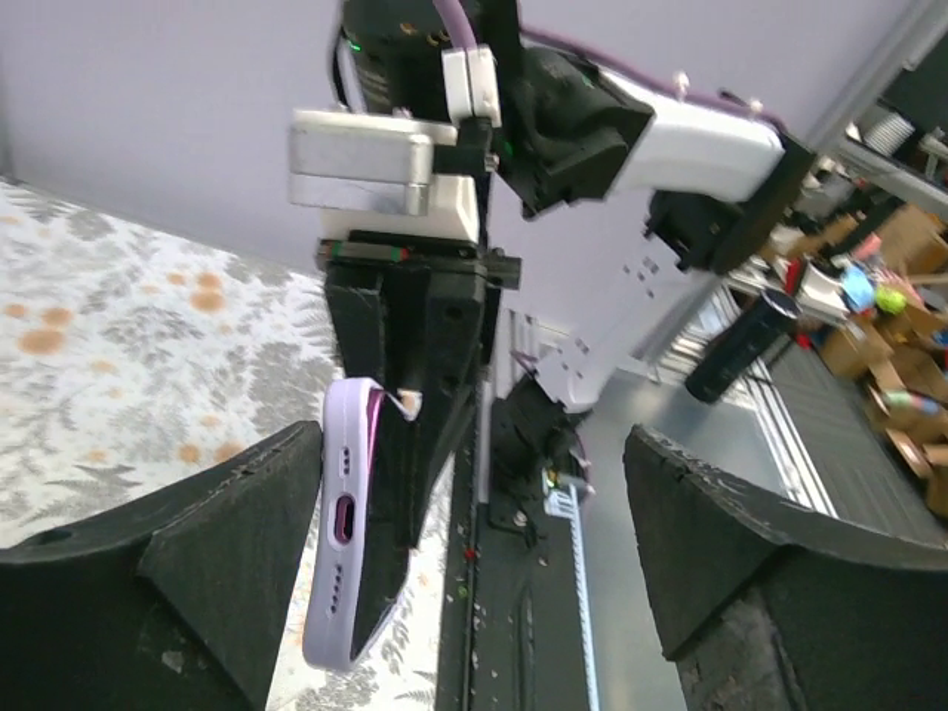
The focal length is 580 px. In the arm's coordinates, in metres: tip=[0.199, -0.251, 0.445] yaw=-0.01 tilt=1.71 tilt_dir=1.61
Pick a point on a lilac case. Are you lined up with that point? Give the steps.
Lilac case: at (353, 400)
Going straight down, the gripper lands at: (396, 575)
Offset right in the picture ≈ -0.030 m
Offset up in the picture ≈ 0.007 m
Picture right, in the arm's axes = (cos(yaw), sin(yaw)) = (cos(-0.01), sin(-0.01)) = (1.000, -0.010)
Picture up, in the arm's axes = (-sin(yaw), cos(yaw)) = (0.010, 1.000)
Move = offset right × picture right + offset up × picture up = -0.030 × (1.000, -0.010) + 0.007 × (0.010, 1.000) = (-0.030, 0.007) m
Target = tip + move = (0.199, -0.251) + (-0.030, 0.007) = (0.169, -0.244) m
Distance to move = √((-0.030)² + 0.007²) = 0.031 m
Lined up (within 0.02 m)? 0.031 ≥ 0.02, so no
